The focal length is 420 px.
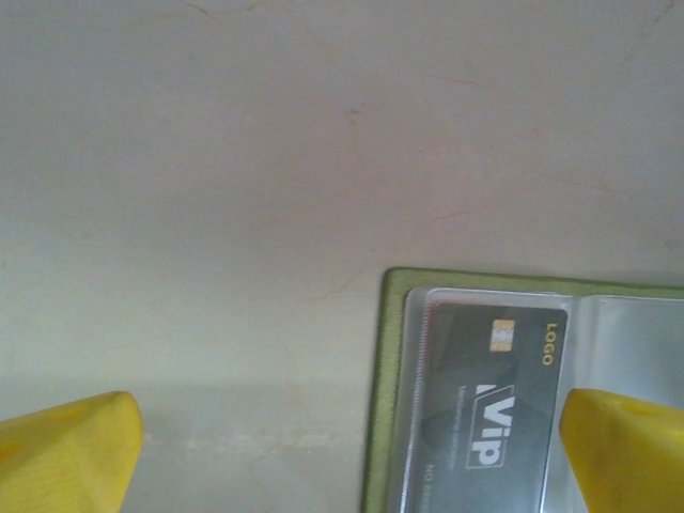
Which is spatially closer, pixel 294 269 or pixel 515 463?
pixel 294 269

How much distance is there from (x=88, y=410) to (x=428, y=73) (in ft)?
0.440

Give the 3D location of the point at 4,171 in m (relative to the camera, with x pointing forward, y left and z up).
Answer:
(0.108, 0.088, 0.022)

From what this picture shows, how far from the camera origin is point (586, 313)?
17.0 centimetres

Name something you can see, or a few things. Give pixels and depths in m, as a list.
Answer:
- black card (486,406): 0.150 m

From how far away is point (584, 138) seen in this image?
0.162 metres

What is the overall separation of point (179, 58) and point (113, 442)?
9.9 centimetres

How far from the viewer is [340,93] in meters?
0.132

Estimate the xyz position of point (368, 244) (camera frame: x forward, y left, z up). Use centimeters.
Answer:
(13.9, -0.8, 0.4)

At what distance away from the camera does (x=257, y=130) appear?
126mm

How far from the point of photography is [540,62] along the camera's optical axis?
153 millimetres

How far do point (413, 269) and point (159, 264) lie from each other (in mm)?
80

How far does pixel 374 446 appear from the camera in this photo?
14.6 centimetres

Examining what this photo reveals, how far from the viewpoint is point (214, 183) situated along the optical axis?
0.123 m

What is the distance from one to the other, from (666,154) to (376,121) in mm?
131

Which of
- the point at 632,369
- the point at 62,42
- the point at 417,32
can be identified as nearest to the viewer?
the point at 62,42

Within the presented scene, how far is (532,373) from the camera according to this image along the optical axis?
15.4 centimetres

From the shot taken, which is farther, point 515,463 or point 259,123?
point 515,463
